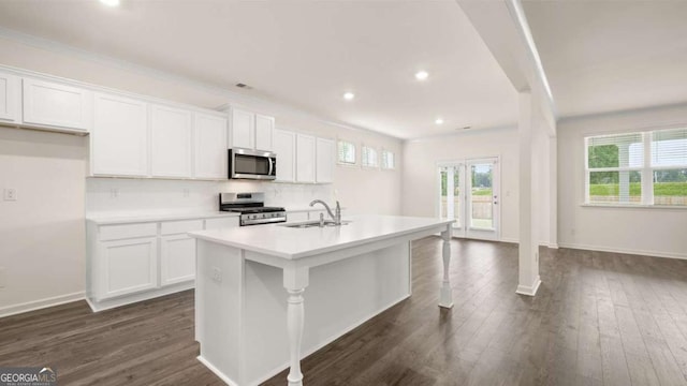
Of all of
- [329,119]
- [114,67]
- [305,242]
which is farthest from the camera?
[329,119]

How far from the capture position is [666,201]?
17.4ft

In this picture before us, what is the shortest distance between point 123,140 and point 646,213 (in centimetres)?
813

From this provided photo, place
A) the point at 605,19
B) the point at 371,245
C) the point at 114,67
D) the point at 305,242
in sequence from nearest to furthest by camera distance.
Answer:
the point at 305,242 → the point at 371,245 → the point at 605,19 → the point at 114,67

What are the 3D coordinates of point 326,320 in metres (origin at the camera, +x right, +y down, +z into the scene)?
(-0.13, 0.99, 2.37)

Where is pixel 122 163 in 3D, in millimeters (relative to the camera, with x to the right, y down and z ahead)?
(-2369, -317, 3258)

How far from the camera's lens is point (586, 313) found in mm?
2941

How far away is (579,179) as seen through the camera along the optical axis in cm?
605

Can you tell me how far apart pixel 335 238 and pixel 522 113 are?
290 cm

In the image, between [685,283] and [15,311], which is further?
[685,283]

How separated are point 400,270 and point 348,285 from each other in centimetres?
93

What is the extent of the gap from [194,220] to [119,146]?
1.09 meters

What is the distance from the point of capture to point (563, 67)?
3.62 meters

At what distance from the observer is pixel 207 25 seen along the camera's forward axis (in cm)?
267

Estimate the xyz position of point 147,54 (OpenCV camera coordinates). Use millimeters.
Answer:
(-2067, -1467, 3201)

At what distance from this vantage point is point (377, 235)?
2104mm

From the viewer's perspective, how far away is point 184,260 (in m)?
3.48

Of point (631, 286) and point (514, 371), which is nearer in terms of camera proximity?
point (514, 371)

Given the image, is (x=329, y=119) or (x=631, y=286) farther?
(x=329, y=119)

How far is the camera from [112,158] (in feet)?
10.5

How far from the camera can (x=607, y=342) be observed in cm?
238

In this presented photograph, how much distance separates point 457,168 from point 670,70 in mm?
4162

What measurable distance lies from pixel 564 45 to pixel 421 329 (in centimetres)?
314
